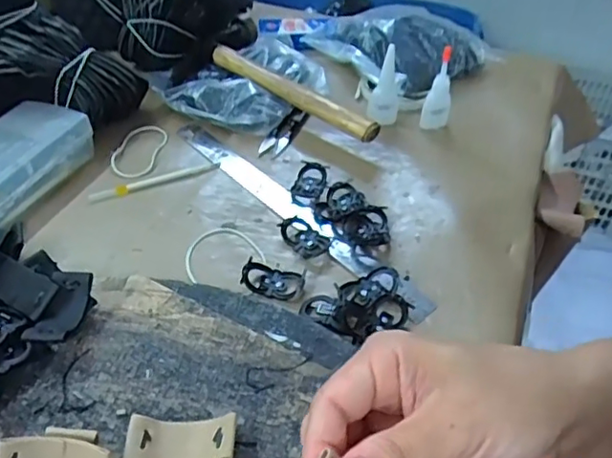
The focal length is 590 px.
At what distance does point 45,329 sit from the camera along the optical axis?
35.9cm

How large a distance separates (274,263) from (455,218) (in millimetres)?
162

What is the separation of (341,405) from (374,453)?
26 millimetres

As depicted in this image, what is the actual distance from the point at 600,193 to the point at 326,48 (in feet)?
3.181

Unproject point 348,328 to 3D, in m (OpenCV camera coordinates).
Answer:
(0.030, 0.069, 0.409)

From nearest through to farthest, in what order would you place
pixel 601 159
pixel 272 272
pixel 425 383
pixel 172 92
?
pixel 425 383, pixel 272 272, pixel 172 92, pixel 601 159

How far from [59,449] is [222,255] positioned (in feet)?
0.643

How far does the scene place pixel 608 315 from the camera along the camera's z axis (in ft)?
4.042

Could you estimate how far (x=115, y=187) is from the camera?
507 millimetres

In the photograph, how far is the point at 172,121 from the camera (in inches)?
22.64

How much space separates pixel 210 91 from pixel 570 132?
1.471 ft

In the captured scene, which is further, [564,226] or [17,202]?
[564,226]

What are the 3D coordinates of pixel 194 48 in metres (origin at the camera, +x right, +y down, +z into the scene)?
(-0.113, -0.184, 0.598)

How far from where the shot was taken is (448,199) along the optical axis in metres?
0.519

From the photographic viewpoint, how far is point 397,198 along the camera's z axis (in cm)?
51.8

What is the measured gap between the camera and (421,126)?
0.602m

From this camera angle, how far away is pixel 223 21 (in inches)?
24.00

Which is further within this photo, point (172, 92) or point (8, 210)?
point (172, 92)

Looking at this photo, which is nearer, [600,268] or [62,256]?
[62,256]

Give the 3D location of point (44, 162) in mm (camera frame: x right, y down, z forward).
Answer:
(-212, -54, 479)

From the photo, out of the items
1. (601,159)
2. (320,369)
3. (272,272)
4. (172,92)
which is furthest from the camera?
(601,159)

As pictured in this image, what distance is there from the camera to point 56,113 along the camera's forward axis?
511mm

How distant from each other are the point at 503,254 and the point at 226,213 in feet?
0.762
